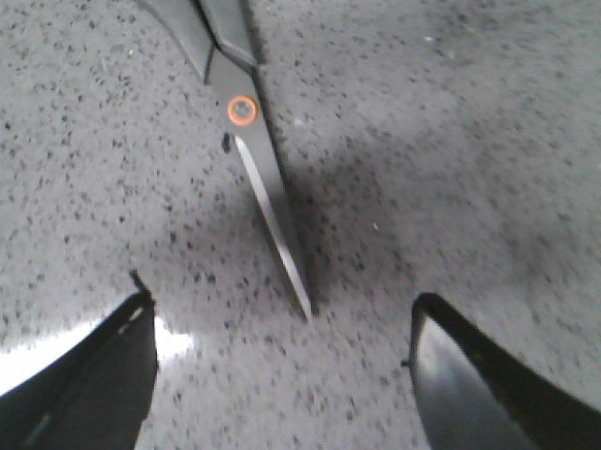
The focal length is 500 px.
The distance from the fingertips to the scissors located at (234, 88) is 104 mm.
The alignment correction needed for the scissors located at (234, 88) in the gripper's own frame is 20 mm to the left and 41 mm up.
